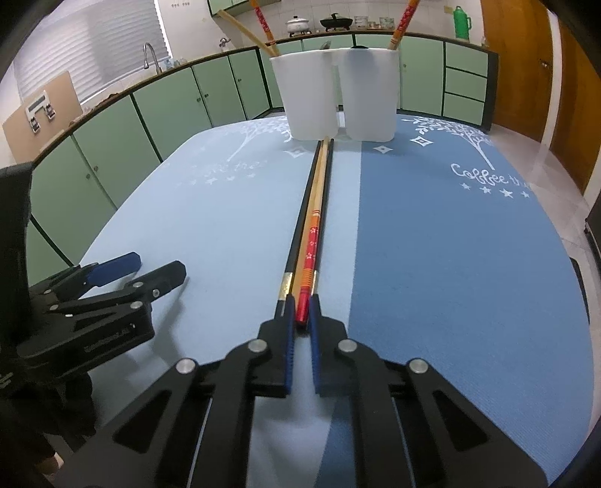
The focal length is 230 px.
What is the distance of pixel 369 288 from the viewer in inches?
5.37

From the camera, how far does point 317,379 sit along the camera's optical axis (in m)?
0.069

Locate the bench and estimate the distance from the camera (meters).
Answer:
(431,233), 0.155 meters

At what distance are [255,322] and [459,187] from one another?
217mm

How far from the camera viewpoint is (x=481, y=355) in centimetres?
9.1

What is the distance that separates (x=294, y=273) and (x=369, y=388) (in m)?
0.098

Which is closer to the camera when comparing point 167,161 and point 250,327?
point 250,327

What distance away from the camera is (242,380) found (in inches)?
2.37

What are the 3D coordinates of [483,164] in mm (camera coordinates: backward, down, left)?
(-204, -99, -224)

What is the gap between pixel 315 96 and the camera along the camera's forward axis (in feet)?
0.765

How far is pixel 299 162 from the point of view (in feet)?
0.816

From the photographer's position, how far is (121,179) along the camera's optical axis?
1005mm

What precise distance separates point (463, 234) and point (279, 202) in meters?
0.161

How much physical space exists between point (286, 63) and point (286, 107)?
2.51 inches

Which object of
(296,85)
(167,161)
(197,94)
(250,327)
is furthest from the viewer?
(197,94)

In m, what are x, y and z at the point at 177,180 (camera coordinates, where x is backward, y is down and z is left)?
(-0.286, -0.093, 0.177)

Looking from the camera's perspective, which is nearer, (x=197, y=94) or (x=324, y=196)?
(x=324, y=196)

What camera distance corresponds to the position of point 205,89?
1.290 meters

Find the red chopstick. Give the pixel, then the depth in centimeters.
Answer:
(308, 262), 14.8 centimeters

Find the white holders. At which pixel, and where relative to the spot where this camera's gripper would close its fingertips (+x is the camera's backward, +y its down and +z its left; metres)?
(334, 98), offset (-0.106, -0.214, -0.038)
